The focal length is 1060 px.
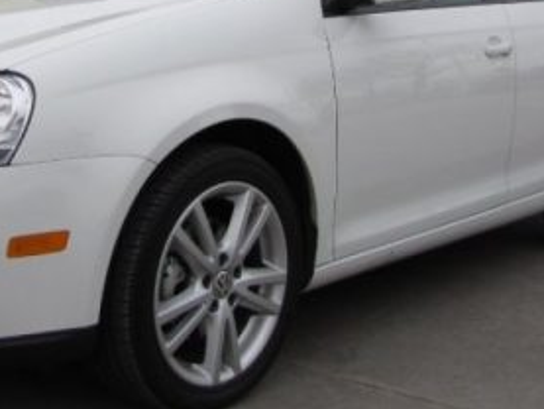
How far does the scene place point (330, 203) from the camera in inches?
127

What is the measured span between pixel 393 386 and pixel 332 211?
1.74ft

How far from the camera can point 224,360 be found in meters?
2.94

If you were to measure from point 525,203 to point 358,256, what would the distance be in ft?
3.78

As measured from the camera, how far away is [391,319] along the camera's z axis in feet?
12.6

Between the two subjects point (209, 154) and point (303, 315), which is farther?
point (303, 315)

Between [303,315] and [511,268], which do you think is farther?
[511,268]

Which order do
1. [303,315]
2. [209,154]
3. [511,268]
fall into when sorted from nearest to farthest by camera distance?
[209,154]
[303,315]
[511,268]

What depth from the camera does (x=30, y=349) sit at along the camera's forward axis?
8.13 ft

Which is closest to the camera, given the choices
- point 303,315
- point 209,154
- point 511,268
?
point 209,154

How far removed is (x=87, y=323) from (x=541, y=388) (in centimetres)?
141

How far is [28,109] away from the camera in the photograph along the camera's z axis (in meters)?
2.42

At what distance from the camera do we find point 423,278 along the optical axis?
4389 mm

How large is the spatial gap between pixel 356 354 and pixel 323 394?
1.20 ft

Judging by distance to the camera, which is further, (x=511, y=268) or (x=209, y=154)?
(x=511, y=268)

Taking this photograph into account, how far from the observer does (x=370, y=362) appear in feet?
11.1

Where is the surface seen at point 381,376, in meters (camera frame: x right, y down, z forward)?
(0.32, 0.50, 3.28)

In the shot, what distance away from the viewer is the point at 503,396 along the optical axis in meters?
3.17

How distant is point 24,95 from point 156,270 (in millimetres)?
553

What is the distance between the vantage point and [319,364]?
11.0 feet

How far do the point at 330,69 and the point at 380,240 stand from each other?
61 cm

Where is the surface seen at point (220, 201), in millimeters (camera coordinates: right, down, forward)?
(-140, -9, 2917)

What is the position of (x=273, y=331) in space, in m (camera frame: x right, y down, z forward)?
(0.00, 0.35, 3.06)
